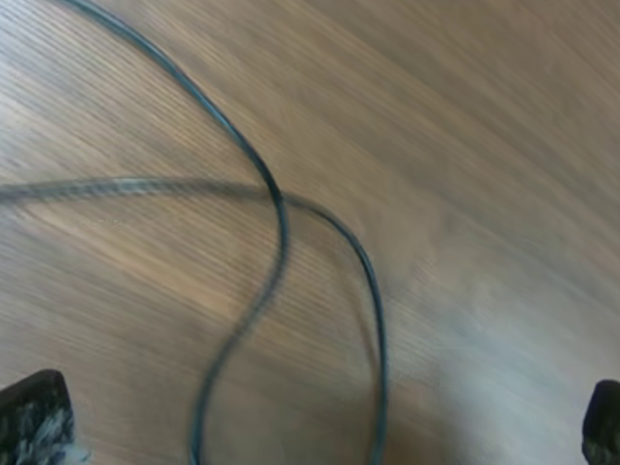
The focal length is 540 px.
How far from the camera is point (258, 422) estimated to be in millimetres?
243

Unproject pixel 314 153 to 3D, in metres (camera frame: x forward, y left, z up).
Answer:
(0.238, -0.002, 0.035)

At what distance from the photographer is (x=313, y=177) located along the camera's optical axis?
0.24 metres

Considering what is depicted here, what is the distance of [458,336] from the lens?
0.899 ft

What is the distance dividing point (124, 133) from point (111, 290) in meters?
0.06

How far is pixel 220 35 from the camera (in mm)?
219

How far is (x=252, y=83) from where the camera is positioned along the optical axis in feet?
0.74

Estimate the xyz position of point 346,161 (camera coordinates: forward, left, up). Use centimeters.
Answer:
(24.3, -1.7, 3.2)

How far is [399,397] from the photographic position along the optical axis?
10.47 inches

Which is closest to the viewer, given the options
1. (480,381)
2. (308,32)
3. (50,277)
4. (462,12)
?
(50,277)

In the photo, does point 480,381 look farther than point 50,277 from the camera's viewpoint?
Yes

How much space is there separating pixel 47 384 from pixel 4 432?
0.01 meters

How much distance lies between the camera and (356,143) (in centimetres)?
24.4

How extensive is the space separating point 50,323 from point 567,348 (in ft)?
0.86

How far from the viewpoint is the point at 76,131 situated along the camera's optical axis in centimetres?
20.6

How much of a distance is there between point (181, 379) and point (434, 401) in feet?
0.42

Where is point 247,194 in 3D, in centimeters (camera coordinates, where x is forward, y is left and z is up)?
(23.0, 2.6, 1.6)

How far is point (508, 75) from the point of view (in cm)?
26.7

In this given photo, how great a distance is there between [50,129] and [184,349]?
0.10 m

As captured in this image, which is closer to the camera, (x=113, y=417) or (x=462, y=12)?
(x=113, y=417)

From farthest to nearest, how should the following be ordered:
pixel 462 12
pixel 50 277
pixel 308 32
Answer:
pixel 462 12
pixel 308 32
pixel 50 277

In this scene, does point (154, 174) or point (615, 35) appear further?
point (615, 35)

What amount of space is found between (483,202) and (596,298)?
0.10m
